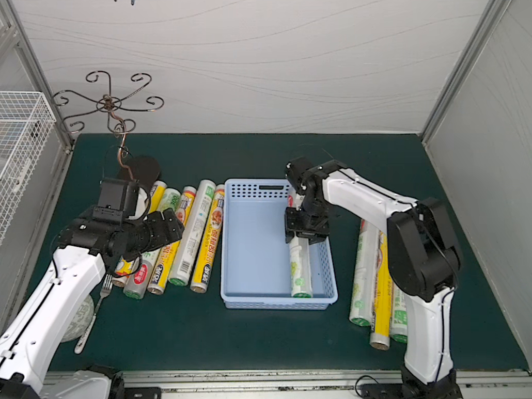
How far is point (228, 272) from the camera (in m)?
0.93
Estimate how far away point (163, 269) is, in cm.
90.2
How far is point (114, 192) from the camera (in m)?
0.61
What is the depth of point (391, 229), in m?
0.56
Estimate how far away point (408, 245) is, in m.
0.54
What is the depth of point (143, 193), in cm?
66.3
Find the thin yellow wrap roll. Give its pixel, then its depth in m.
(203, 270), 0.902 m
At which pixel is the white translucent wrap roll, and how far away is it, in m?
(180, 276), 0.888 m
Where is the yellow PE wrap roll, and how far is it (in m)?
(167, 258), 0.921 m
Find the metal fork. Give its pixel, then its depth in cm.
(108, 282), 91.0 cm
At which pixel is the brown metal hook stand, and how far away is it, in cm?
(110, 106), 86.2 cm
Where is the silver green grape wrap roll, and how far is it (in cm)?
(140, 285), 87.7 cm
